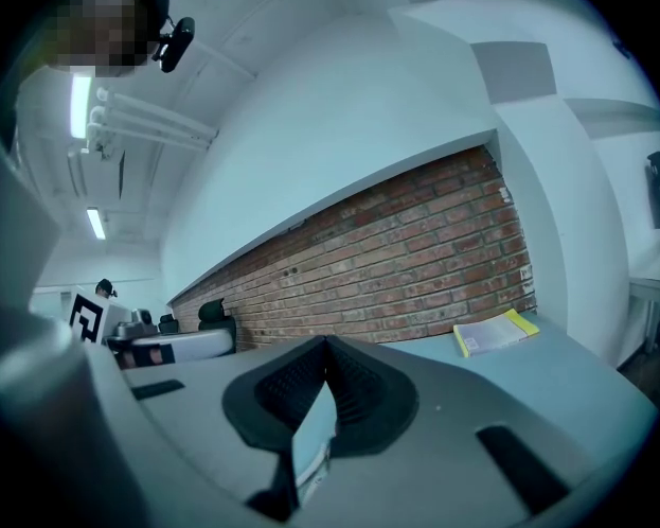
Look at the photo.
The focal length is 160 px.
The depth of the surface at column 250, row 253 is 1071mm.
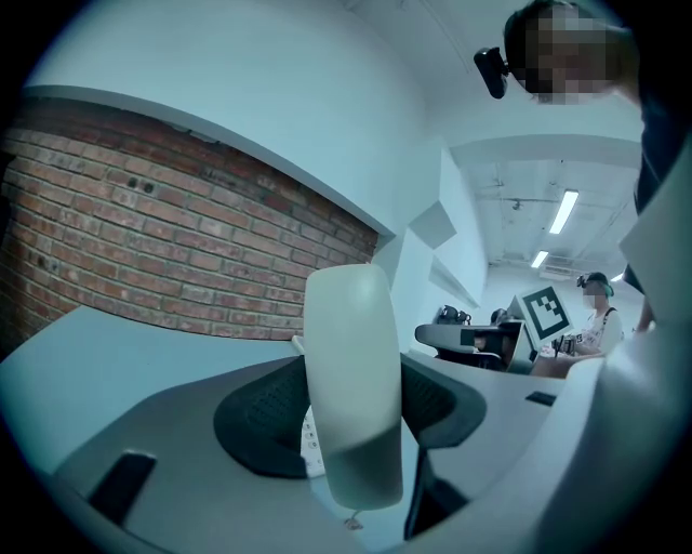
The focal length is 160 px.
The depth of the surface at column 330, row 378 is 73mm.
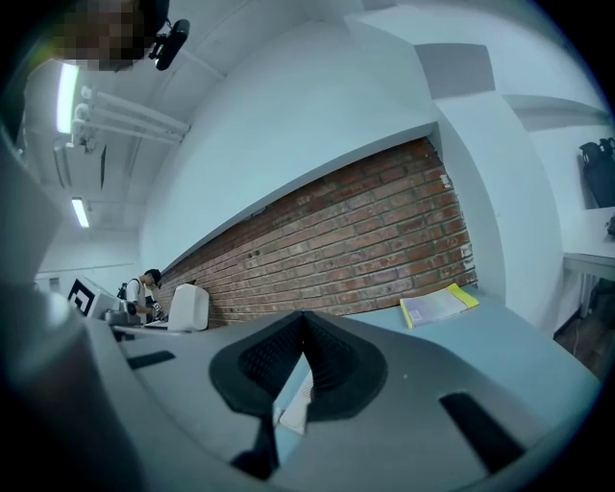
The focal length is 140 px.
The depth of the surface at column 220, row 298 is 1066mm.
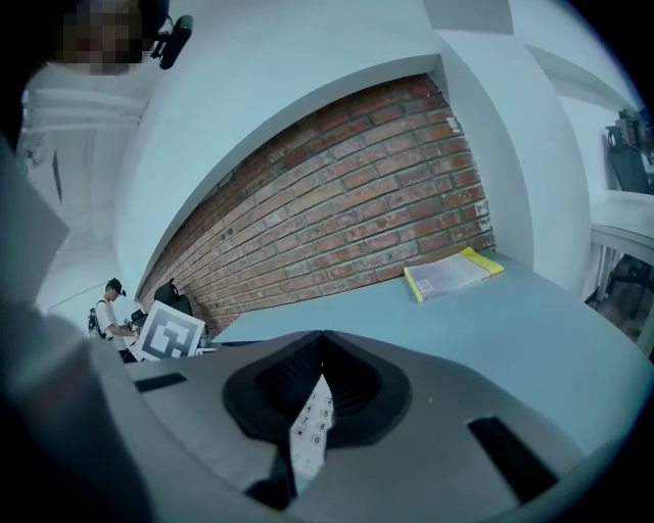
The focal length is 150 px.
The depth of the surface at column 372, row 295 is 501mm.
